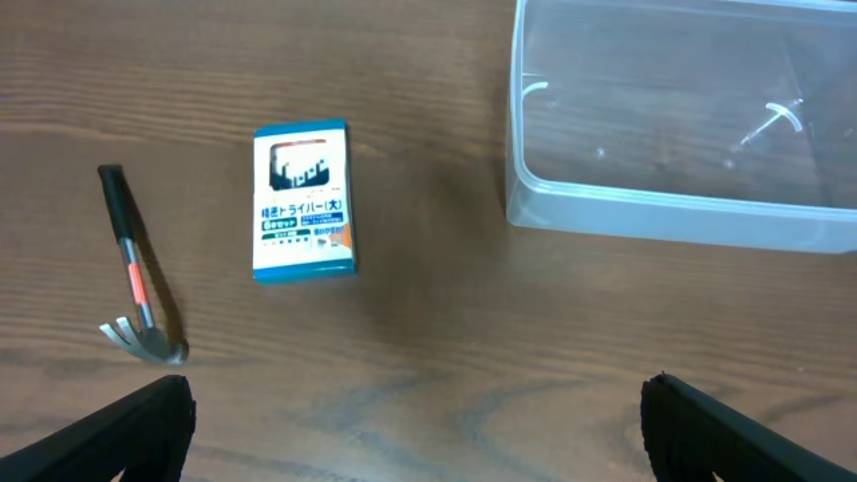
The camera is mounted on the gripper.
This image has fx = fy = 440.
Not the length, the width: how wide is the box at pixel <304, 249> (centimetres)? 7.7 cm
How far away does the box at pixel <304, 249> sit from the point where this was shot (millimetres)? 334 mm
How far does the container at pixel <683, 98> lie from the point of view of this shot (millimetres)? 420 mm
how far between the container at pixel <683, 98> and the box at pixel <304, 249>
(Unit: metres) 0.382 m
